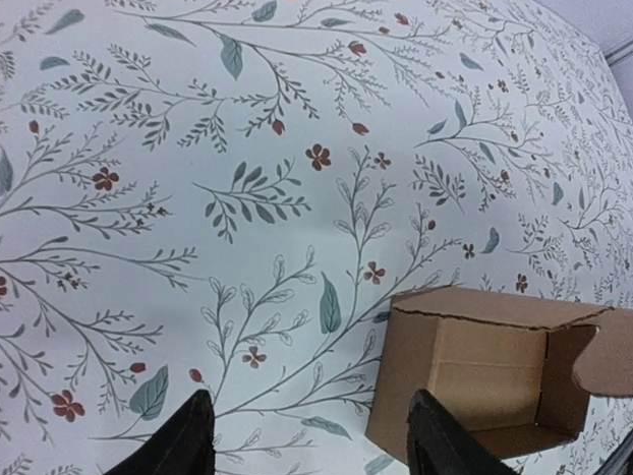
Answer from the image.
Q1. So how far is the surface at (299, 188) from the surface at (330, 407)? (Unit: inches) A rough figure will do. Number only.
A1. 5

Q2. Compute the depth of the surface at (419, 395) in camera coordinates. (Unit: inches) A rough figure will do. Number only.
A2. 4

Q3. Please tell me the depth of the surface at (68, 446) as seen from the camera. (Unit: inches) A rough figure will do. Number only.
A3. 5

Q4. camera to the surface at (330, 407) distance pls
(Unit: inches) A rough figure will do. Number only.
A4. 7

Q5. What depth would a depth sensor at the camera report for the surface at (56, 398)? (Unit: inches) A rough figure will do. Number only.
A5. 5

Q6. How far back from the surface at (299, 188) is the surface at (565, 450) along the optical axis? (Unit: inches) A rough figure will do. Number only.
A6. 2

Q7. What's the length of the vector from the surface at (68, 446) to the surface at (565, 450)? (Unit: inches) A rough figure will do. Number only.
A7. 17

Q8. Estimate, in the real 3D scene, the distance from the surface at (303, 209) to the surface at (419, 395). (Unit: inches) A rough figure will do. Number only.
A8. 5

